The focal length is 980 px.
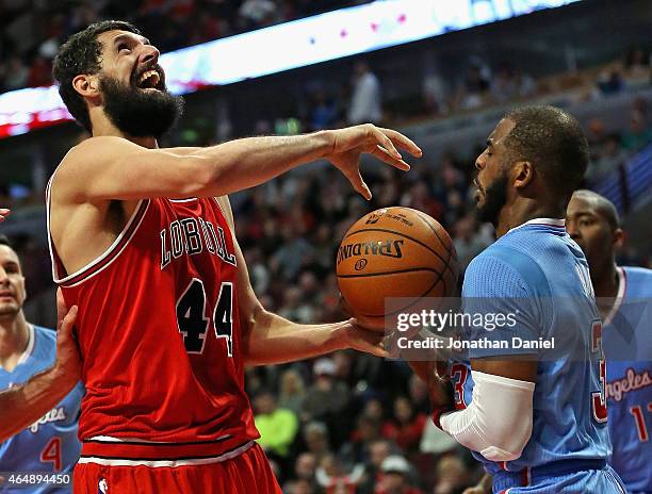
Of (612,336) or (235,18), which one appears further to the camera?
(235,18)

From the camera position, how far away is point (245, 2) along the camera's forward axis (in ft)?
51.8

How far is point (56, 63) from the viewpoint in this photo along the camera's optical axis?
134 inches

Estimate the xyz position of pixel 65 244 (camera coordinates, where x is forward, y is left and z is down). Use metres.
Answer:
(3.12, 0.83, -0.01)

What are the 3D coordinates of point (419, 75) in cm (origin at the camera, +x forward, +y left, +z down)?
(1611, -153, -283)

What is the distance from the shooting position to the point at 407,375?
30.2 ft

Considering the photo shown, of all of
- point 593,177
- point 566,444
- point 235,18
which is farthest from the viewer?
point 235,18

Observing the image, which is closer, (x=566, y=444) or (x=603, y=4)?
(x=566, y=444)

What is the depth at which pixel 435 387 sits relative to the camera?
3.26m

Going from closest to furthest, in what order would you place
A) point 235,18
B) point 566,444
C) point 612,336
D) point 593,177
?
point 566,444 < point 612,336 < point 593,177 < point 235,18

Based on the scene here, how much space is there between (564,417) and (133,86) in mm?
1752

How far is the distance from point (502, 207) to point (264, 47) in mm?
12189

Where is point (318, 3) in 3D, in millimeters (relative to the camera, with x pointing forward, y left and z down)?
(14664, 120, -3643)

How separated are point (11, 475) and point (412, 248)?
2.27 m

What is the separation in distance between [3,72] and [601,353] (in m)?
16.1

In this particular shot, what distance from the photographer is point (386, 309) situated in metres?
3.26

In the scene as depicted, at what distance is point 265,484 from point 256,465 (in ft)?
0.23

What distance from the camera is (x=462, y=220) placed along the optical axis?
1111 cm

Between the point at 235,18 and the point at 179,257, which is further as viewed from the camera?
the point at 235,18

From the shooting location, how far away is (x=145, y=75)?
131 inches

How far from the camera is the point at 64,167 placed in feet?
10.3

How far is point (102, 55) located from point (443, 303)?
4.68ft

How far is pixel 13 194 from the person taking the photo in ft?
60.4
